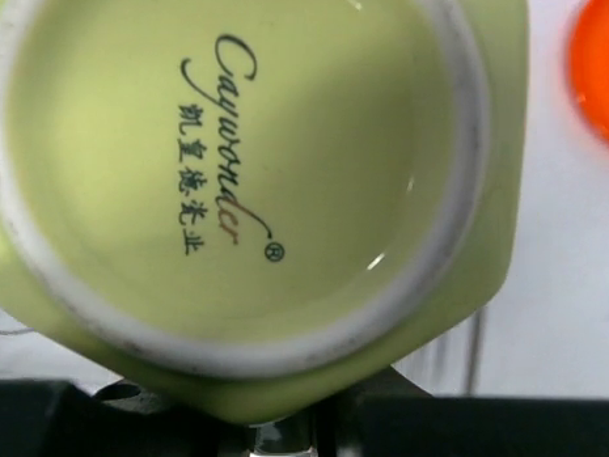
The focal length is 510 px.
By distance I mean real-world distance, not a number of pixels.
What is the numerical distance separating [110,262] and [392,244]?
3.2 centimetres

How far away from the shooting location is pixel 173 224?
2.24 inches

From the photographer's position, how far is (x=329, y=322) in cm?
6.0

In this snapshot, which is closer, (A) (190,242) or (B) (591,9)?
(A) (190,242)

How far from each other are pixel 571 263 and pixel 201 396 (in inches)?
15.00

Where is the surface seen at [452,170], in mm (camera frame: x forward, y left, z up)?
(62, -18, 7)

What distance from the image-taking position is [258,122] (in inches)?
2.29

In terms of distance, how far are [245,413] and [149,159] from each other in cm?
3.5

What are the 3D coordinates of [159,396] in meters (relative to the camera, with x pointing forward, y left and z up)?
(0.071, 0.020, -0.023)

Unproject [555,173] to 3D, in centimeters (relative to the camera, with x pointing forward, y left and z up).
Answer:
(38.8, -19.1, 4.2)

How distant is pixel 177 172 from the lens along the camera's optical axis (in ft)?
0.187

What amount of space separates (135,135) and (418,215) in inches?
1.33

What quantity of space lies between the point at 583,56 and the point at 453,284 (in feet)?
1.303

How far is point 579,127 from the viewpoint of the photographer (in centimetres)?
39.1

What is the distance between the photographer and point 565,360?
379 mm

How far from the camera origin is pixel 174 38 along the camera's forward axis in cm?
5.7

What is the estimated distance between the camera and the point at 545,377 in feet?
1.237

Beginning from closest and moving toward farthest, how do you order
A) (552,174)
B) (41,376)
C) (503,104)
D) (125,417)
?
(125,417) → (503,104) → (41,376) → (552,174)

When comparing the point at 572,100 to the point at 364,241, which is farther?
the point at 572,100

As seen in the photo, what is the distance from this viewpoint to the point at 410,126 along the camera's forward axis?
0.203ft

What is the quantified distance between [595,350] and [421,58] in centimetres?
39.4

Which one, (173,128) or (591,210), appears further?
(591,210)

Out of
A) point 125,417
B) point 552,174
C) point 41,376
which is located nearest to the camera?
point 125,417
